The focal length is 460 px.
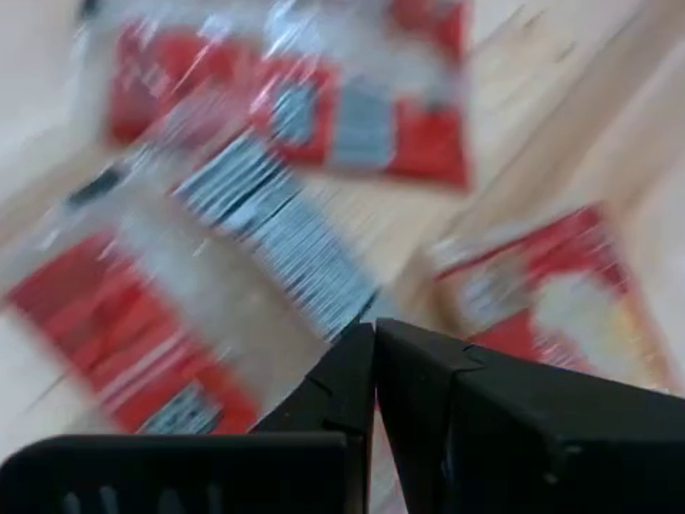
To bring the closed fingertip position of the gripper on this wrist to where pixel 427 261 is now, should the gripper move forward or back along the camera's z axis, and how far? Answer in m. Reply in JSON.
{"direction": "forward", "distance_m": 0.105}

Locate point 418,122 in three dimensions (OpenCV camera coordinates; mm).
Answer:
(37, -67, 230)

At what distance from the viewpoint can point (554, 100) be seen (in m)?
0.27

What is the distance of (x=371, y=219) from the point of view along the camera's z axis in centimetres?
20.9

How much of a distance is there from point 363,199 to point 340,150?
0.078 feet

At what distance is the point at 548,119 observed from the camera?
0.26m

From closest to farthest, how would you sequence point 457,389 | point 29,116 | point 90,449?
1. point 90,449
2. point 457,389
3. point 29,116

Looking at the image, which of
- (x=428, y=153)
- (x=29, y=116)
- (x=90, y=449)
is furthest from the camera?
(x=428, y=153)

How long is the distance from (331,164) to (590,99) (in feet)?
0.59

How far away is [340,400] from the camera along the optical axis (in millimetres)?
68

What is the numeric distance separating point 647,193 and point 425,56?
0.16 metres

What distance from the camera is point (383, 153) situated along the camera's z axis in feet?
0.71

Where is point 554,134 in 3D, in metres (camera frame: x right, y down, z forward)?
(0.119, -0.069, 0.263)

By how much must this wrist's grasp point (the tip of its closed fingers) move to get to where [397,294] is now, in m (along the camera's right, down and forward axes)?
(0.017, -0.004, 0.095)

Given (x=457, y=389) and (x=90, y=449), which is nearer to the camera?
(x=90, y=449)

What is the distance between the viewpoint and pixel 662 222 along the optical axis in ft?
0.91

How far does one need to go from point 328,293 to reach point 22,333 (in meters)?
0.11

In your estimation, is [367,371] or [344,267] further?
[344,267]

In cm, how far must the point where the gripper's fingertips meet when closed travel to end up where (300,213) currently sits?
8.2

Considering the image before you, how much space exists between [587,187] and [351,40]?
153 mm

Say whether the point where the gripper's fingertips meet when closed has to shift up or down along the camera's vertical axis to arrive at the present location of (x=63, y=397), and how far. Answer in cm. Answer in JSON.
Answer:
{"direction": "down", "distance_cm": 2.8}

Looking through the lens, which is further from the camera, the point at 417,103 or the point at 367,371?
the point at 417,103

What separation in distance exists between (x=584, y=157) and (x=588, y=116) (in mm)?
29

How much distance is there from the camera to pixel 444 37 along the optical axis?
0.25m

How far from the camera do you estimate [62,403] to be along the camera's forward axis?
15.6 cm

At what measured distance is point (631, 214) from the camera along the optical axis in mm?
269

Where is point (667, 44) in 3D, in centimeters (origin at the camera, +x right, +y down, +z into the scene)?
(22.0, -14.4, 31.9)
